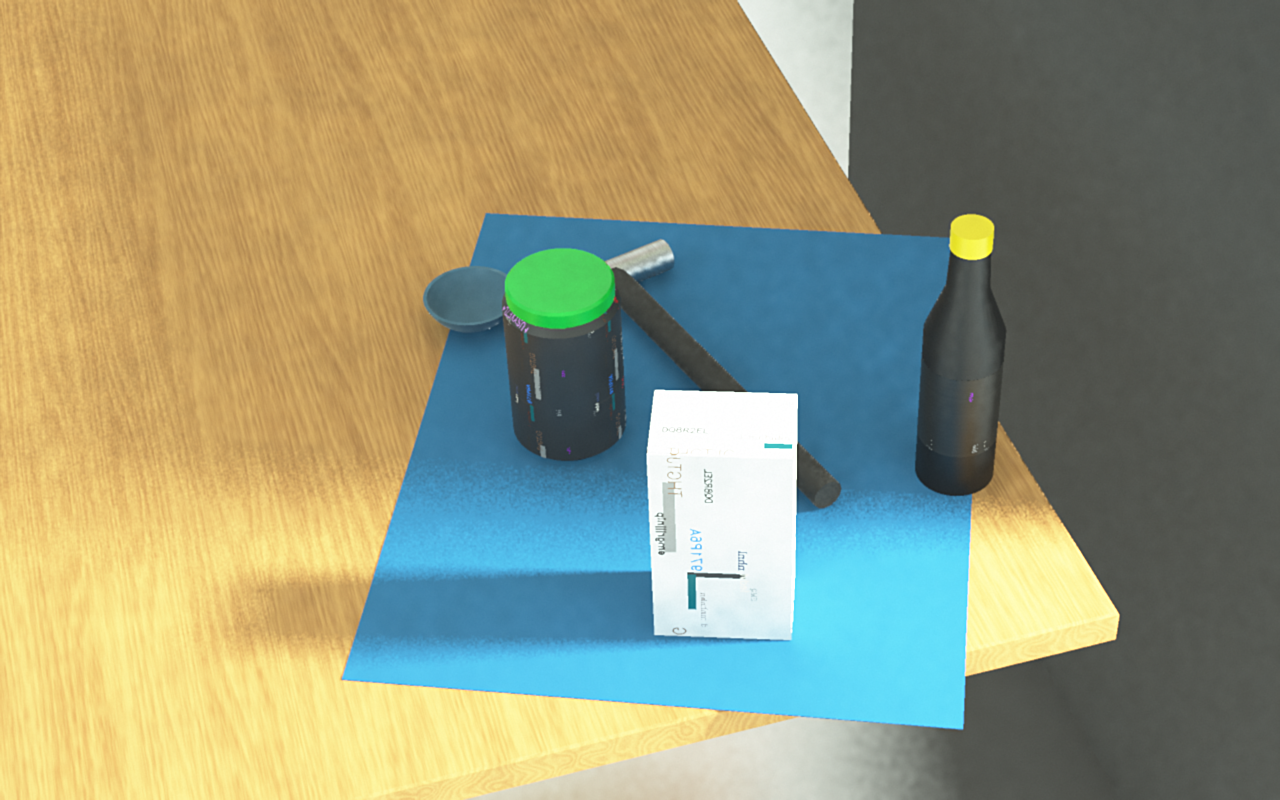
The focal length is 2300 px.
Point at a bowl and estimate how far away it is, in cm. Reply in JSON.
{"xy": [466, 298], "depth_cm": 193.6}
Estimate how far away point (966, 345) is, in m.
1.648
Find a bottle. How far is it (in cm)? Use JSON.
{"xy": [961, 369], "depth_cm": 166.0}
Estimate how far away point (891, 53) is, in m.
2.784
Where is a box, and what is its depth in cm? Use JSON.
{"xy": [722, 513], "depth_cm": 155.9}
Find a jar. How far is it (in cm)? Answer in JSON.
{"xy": [564, 354], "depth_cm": 170.8}
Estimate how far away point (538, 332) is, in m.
1.700
